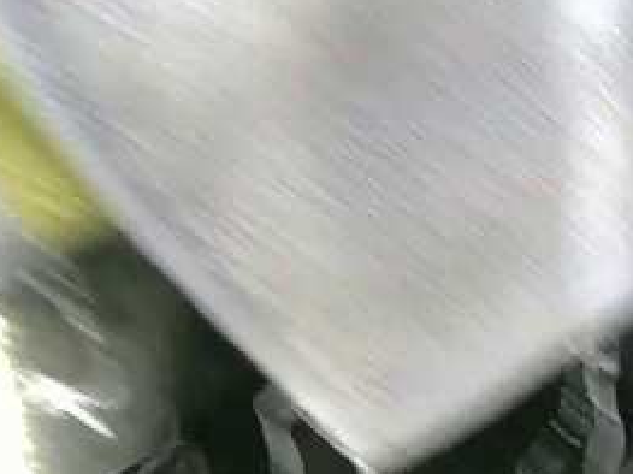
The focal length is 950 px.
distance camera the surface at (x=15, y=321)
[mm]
150 mm
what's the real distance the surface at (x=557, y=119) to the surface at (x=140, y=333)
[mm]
72 mm
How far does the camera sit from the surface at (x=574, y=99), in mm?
143 mm
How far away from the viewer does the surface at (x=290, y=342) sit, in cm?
14.9 cm
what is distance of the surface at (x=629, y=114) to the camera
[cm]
14.3 cm
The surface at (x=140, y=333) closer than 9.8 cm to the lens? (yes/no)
No
